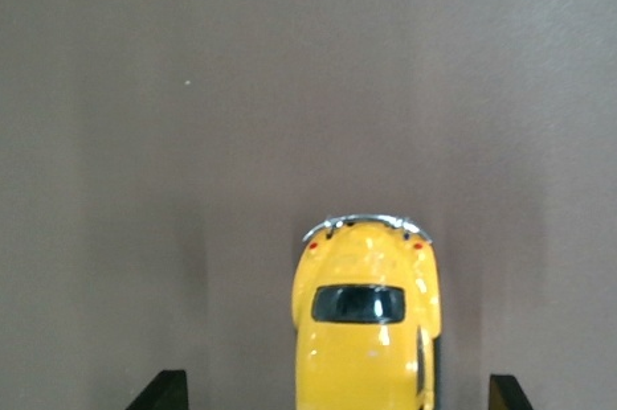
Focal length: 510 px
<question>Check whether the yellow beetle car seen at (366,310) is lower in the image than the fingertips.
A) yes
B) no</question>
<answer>B) no</answer>
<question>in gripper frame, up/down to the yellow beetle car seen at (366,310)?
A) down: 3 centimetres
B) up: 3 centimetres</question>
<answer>B) up: 3 centimetres</answer>
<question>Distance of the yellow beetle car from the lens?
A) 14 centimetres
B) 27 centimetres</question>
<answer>A) 14 centimetres</answer>
